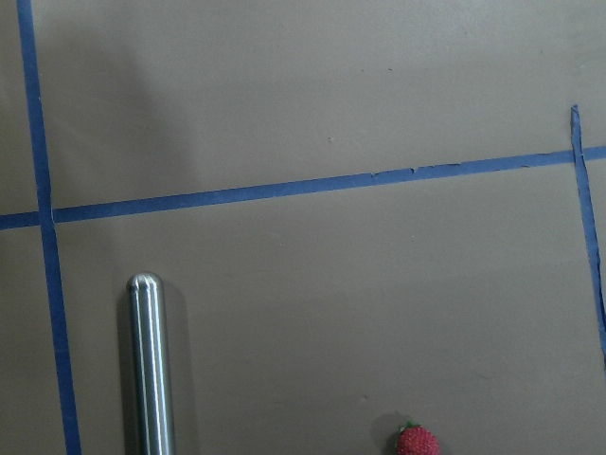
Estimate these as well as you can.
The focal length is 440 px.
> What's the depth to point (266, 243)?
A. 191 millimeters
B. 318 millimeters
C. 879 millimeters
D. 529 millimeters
B
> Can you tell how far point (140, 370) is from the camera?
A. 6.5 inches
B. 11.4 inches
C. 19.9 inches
B
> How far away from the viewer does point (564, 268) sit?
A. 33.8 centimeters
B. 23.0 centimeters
A
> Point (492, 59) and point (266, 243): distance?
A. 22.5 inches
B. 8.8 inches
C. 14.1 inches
B
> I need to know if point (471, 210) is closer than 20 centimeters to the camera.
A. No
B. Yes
A
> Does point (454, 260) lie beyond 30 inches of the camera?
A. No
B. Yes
A
